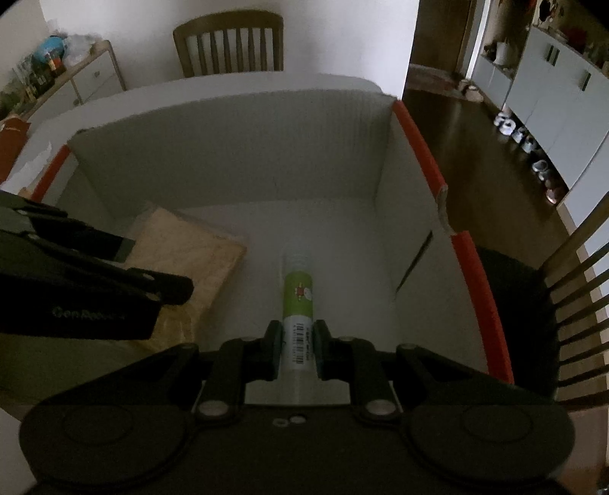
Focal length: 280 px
(1) Give the depth of pixel (242, 215) relative to the camera.
(A) 0.251 m
(B) 0.147 m
Solution: A
(2) Give the depth of pixel (250, 344) relative to the camera.
(A) 0.203 m
(B) 0.098 m
(C) 0.421 m
(D) 0.873 m
Solution: B
(3) Give the depth of pixel (78, 408) relative to the camera.
(A) 0.044 m
(B) 0.021 m
Solution: A
(4) Give the depth of pixel (411, 248) relative to the camera.
(A) 0.262 m
(B) 0.170 m
(C) 0.403 m
(D) 0.111 m
Solution: B
(5) Give the depth of pixel (103, 367) relative to the camera.
(A) 0.287 m
(B) 0.179 m
(C) 0.111 m
Solution: B
(6) Give the depth of pixel (130, 233) relative to the camera.
(A) 0.048 m
(B) 0.082 m
(C) 0.242 m
(D) 0.141 m
Solution: C
(7) Can you tell how far pixel (126, 95) is from the camera?
(A) 0.155 m
(B) 0.257 m
(C) 0.093 m
(D) 0.427 m
Solution: D
